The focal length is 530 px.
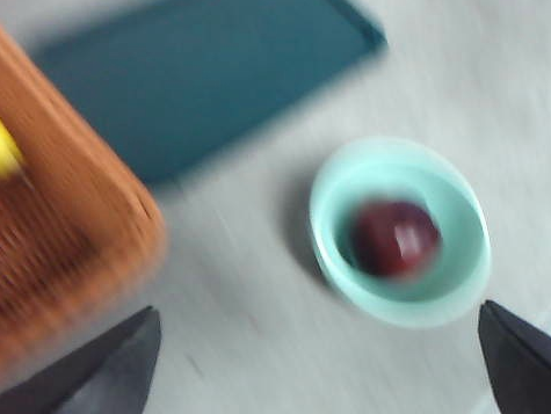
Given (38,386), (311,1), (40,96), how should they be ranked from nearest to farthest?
(38,386)
(40,96)
(311,1)

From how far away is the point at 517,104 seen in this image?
0.477 meters

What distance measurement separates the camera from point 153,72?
0.416m

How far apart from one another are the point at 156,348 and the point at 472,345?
0.305 meters

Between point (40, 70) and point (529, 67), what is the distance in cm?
43.5

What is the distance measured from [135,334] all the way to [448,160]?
37.3 centimetres

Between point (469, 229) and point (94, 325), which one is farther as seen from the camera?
point (469, 229)

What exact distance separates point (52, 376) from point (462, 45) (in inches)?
19.50

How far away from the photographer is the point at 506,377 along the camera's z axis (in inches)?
4.07

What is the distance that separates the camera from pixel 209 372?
0.332m

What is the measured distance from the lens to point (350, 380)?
1.131 feet

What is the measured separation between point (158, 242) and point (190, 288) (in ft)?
0.205

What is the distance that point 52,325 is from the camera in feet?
0.881

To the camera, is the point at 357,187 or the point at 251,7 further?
the point at 251,7

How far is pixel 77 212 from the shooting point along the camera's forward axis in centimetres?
33.9

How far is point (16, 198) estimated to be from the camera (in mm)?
347

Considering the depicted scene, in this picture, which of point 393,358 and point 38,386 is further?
point 393,358

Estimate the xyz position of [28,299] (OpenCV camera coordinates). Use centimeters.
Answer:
(-14.3, 5.4, 32.4)

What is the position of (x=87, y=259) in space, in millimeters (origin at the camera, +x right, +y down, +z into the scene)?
(-115, 32, 339)

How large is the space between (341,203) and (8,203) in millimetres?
213

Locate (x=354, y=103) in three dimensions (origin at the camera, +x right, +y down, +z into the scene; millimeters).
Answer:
(67, -88, 441)

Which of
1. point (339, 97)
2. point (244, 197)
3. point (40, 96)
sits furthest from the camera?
point (339, 97)

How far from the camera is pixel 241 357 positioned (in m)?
0.339
